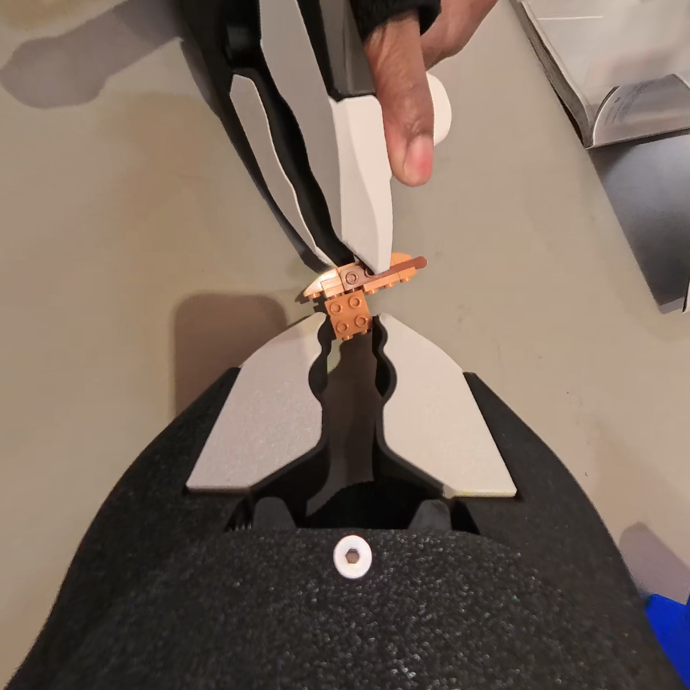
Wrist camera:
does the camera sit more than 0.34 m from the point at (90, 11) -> No
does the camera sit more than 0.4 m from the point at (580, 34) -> No
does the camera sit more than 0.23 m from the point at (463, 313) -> No
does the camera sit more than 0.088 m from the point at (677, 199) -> Yes
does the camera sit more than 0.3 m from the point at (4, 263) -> No
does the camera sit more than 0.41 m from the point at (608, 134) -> No
